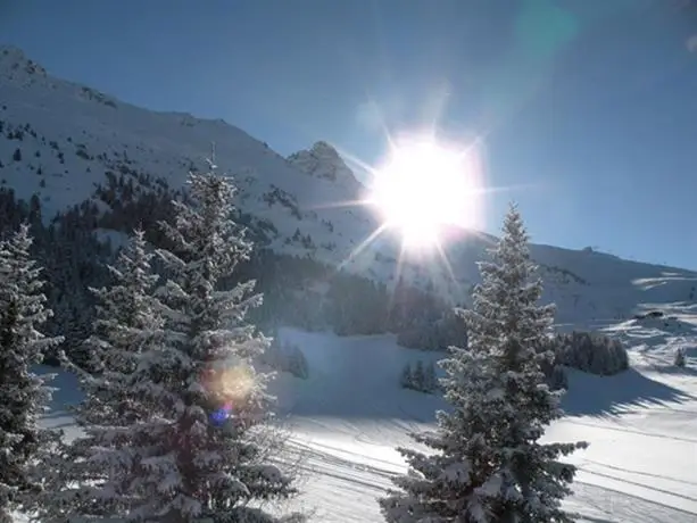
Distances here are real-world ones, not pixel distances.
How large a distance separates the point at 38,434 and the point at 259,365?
57.4 metres

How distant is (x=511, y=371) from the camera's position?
32.8ft

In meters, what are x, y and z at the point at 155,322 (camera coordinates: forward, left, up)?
(9.13, 2.98, -0.94)

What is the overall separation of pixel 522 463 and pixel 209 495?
204 inches

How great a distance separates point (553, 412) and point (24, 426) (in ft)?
34.9

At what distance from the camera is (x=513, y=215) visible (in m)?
10.9

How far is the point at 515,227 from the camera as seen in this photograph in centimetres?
1082

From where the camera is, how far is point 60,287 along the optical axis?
74875mm

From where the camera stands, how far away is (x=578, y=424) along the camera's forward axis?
65.1 metres

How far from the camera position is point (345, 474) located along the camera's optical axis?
28344 mm

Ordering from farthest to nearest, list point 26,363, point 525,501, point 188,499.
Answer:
point 26,363
point 525,501
point 188,499

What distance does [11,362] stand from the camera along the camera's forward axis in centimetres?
1223

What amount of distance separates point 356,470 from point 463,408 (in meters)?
21.3

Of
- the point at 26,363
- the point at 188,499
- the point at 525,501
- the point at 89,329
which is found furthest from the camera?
the point at 89,329

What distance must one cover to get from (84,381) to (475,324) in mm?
7920

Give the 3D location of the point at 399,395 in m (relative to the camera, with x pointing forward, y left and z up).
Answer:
(72.62, -6.27, -16.38)

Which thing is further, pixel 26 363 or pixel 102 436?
pixel 26 363

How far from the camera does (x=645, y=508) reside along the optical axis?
27047 mm

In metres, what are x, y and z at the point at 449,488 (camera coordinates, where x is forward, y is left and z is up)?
(10.20, -1.74, -3.91)

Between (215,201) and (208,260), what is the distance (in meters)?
0.98

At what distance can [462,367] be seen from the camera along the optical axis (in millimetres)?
10430

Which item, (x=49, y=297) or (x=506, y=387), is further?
(x=49, y=297)

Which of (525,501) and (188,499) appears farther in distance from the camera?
(525,501)
